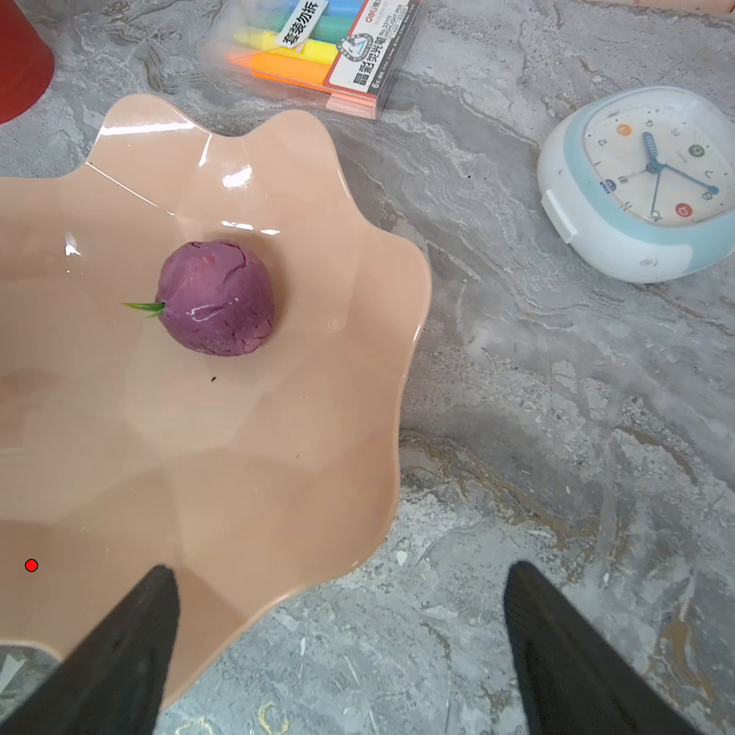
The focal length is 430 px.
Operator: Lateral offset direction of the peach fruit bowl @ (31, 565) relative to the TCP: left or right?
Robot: left
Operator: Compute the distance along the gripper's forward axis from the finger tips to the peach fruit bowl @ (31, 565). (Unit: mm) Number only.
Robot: 64
